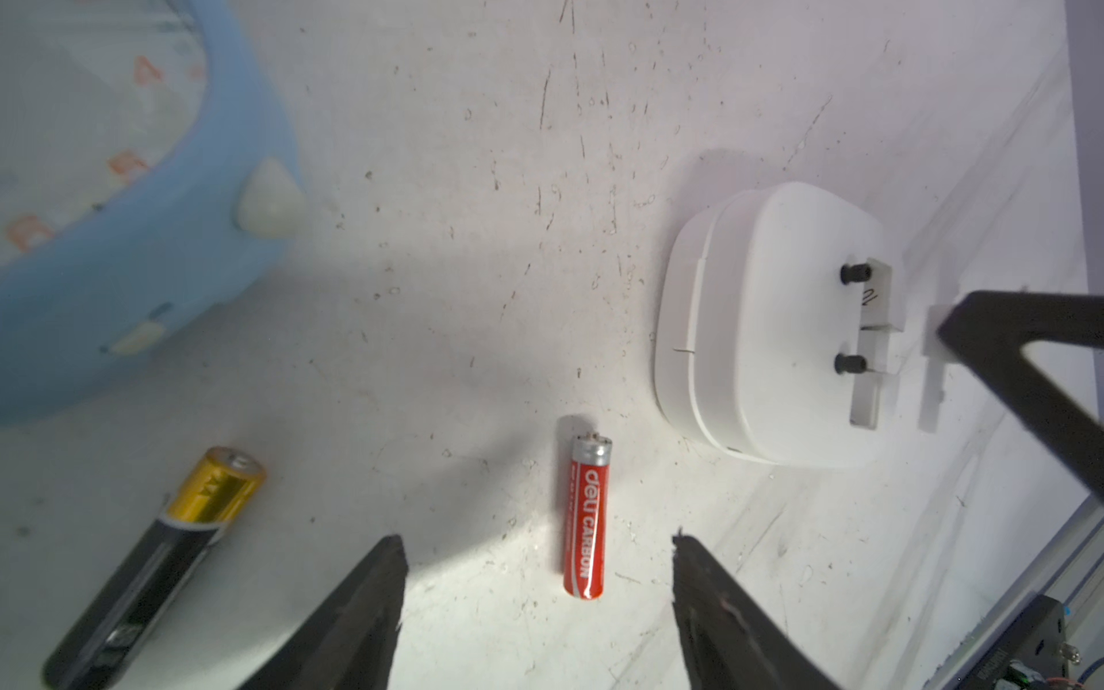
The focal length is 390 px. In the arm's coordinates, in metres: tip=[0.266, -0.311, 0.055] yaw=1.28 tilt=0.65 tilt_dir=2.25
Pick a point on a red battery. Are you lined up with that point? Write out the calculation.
Red battery: at (584, 517)
Spot straight below the gripper: (500, 509)
Error right in the picture ~ 0.026 m
Error up in the picture ~ -0.003 m
Picture right, in the arm's axes = (cos(yaw), sin(yaw)) = (cos(1.28), sin(1.28)) = (0.287, 0.958)
Picture up, in the arm's axes = (-sin(yaw), cos(yaw)) = (-0.958, 0.287)
Move = error right * picture right + error up * picture up = 0.026 * (0.287, 0.958) + (-0.003) * (-0.958, 0.287) = (0.010, 0.024) m
New position = tip + move = (0.266, -0.311) + (0.010, 0.024) = (0.276, -0.287) m
Distance to move = sqrt(0.010**2 + 0.024**2) = 0.026 m
Lined up (within 0.02 m)? 0.026 >= 0.02, so no
